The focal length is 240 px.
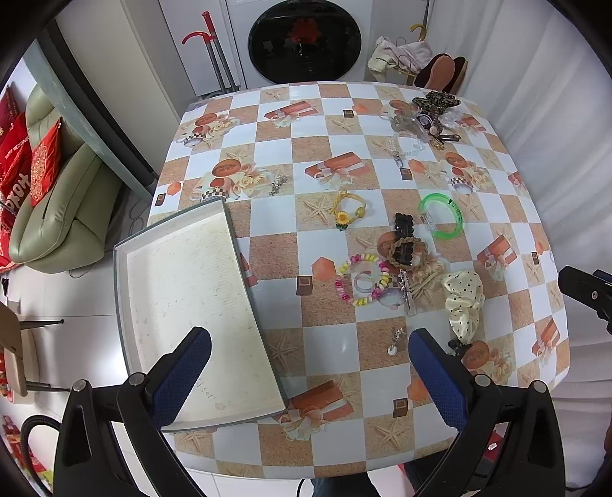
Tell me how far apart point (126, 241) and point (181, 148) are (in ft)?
0.734

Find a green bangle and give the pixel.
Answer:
[442,216]

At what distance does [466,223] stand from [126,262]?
570 mm

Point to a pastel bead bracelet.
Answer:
(362, 279)

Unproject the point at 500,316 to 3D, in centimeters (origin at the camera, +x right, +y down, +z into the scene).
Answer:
(29.6, 8.5, 27.0)

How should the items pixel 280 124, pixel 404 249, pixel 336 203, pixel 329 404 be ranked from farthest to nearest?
pixel 280 124 → pixel 336 203 → pixel 404 249 → pixel 329 404

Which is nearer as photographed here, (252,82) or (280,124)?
(280,124)

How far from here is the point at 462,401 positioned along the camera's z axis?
5.4cm

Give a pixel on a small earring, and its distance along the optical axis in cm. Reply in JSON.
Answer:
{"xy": [396, 340], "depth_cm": 27.2}

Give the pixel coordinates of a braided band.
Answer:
(406, 245)

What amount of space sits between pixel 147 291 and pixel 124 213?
3.625 ft

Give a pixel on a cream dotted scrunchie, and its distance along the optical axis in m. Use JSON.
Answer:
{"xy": [465, 302], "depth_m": 0.233}

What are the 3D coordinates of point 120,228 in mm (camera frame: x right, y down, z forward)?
(-1024, -181, 976)

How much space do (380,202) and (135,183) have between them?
3.553ft

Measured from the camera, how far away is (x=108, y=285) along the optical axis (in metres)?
0.887

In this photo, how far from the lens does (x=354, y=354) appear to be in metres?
0.270

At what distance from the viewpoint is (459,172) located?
35.2 centimetres

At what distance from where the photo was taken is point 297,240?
0.319m

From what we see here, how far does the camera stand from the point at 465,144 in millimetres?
379

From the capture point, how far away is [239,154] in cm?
37.5

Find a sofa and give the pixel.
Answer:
(57, 199)

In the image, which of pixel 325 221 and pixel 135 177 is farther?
pixel 135 177

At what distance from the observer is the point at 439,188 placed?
0.342 m
